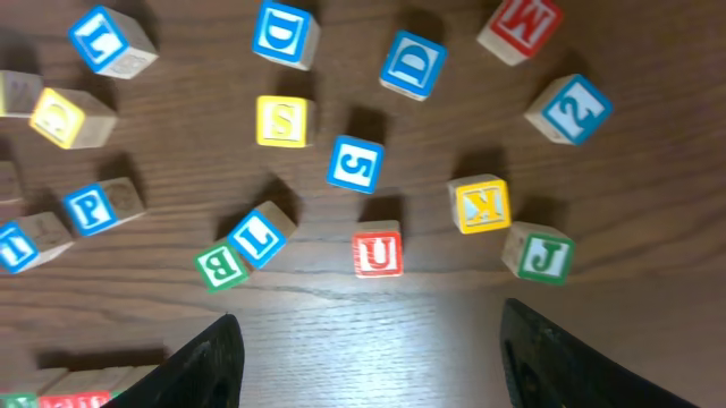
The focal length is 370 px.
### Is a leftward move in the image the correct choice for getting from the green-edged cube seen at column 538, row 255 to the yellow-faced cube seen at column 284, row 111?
yes

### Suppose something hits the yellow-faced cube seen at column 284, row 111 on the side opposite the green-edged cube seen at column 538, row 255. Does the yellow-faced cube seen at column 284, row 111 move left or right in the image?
right

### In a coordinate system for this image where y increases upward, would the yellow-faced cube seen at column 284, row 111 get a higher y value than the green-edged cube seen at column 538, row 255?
yes

